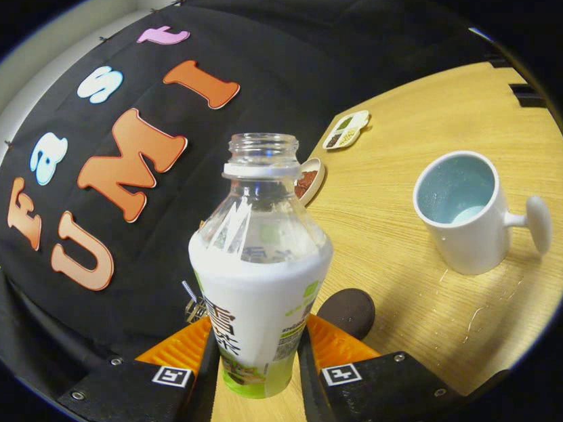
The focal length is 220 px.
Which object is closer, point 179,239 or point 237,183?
point 237,183

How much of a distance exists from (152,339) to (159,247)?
1.546 feet

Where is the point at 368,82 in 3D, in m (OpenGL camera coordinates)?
(0.488, 0.787, -0.933)

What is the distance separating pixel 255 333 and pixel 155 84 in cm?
93.5

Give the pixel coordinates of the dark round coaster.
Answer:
(347, 311)

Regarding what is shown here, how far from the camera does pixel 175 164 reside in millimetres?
655

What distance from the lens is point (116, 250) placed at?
59.0 cm

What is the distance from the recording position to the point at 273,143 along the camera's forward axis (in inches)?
3.21

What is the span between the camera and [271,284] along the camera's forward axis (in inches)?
2.77

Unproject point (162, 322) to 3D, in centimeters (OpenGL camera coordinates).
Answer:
(-44.4, -48.7, -65.4)

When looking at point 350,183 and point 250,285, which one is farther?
point 350,183

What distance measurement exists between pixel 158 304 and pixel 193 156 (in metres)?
0.617

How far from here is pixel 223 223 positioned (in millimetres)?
81

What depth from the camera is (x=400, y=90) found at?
1.799 ft

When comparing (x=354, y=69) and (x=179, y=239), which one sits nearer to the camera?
(x=179, y=239)

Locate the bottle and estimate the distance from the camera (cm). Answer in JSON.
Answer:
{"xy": [259, 274], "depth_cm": 7.0}

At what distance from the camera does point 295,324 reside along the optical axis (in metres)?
0.089

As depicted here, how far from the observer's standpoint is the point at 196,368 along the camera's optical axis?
0.232 feet

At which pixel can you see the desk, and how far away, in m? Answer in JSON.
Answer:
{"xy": [429, 294], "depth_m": 0.212}

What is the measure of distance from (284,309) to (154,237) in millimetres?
702

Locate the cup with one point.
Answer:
[463,210]
